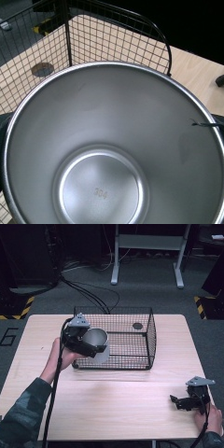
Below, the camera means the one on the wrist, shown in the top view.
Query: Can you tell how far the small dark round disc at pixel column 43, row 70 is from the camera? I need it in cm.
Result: The small dark round disc at pixel column 43, row 70 lies at roughly 43.9 cm from the camera.
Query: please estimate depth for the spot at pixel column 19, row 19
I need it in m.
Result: Relative to the camera, the spot at pixel column 19, row 19 sits at a depth of 1.665 m.
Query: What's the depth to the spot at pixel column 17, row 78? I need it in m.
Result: From the viewpoint of this photo, the spot at pixel column 17, row 78 is 0.412 m away.
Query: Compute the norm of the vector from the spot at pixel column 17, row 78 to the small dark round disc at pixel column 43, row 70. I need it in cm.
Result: The straight-line distance between the spot at pixel column 17, row 78 and the small dark round disc at pixel column 43, row 70 is 5.9 cm.
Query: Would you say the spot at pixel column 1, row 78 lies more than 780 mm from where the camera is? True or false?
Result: False
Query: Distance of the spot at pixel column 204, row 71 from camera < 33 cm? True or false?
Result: False
